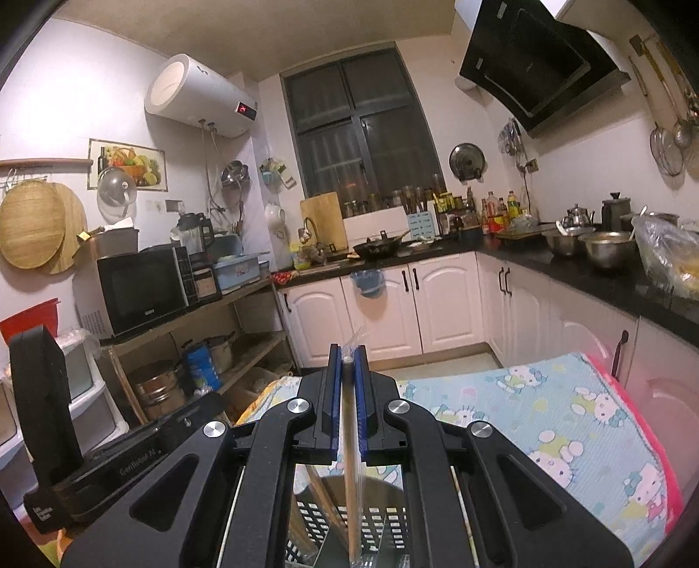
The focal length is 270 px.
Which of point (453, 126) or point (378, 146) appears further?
point (378, 146)

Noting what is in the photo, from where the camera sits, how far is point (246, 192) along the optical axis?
6.080 feet

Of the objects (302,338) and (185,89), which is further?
(302,338)

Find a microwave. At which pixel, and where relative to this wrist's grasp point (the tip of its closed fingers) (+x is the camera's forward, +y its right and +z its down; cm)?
(144, 289), offset (64.0, -73.3, -3.2)

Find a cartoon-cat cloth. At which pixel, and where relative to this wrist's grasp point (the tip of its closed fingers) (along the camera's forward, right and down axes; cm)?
[546, 402], offset (21.5, 35.2, 16.7)

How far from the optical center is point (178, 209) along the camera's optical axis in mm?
1354

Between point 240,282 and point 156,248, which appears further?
point 240,282

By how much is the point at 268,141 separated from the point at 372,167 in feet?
3.127

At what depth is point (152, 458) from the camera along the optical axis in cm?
8.1

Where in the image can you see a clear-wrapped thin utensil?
(351, 437)

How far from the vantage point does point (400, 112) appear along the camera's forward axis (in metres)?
1.881

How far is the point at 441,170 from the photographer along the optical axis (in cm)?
184.9

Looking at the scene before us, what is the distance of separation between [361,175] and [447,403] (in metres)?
2.015

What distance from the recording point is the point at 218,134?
1597mm

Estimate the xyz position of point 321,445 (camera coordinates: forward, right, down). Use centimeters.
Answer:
(6.6, -0.7, 4.5)

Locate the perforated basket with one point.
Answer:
(385, 524)

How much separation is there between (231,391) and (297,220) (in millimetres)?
1438

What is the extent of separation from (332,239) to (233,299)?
1.041 m

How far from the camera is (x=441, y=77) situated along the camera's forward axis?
5.392 feet

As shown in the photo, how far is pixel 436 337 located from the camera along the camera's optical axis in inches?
62.02

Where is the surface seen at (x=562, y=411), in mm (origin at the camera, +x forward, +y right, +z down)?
(304, 362, 208)
